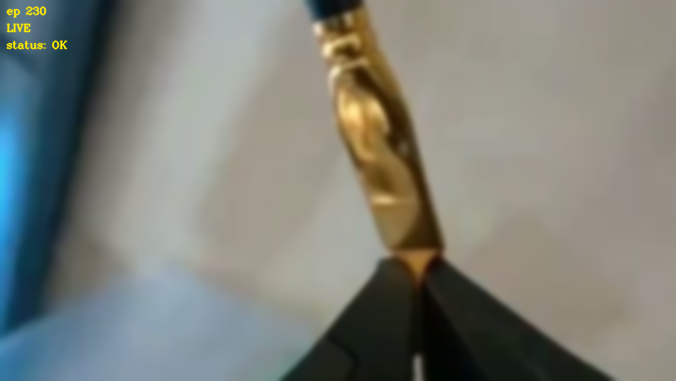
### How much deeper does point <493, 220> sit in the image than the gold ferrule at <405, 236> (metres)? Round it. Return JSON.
{"answer_m": 0.08}

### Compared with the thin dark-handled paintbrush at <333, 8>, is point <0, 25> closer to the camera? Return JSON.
{"answer": false}

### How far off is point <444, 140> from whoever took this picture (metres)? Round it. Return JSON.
{"answer_m": 0.17}

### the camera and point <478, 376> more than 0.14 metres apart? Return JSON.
{"answer": false}

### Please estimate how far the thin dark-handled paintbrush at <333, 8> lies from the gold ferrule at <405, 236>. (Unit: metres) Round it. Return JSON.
{"answer_m": 0.04}

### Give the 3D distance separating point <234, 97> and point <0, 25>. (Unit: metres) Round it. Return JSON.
{"answer_m": 0.12}

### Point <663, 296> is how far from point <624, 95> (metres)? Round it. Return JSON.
{"answer_m": 0.06}

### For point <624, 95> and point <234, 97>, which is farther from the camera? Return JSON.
{"answer": "point <234, 97>"}

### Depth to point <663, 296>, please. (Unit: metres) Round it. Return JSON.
{"answer_m": 0.15}

